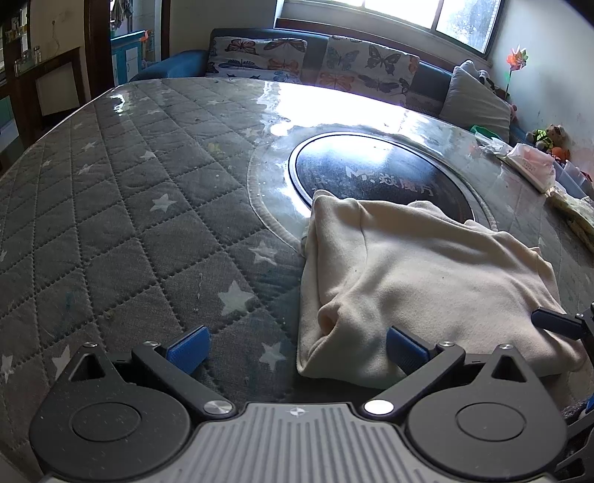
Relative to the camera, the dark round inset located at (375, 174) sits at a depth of 31.1 centimeters.
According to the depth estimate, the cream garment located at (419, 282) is 18.1 centimeters from the camera.
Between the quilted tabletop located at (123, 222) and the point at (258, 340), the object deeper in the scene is the quilted tabletop located at (123, 222).
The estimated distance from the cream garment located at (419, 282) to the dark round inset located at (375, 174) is 17.6 centimeters.
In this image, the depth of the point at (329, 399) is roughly 14.4 centimeters.
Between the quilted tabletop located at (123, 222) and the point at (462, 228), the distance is 31.2 centimeters.
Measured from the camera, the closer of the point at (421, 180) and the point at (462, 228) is the point at (462, 228).
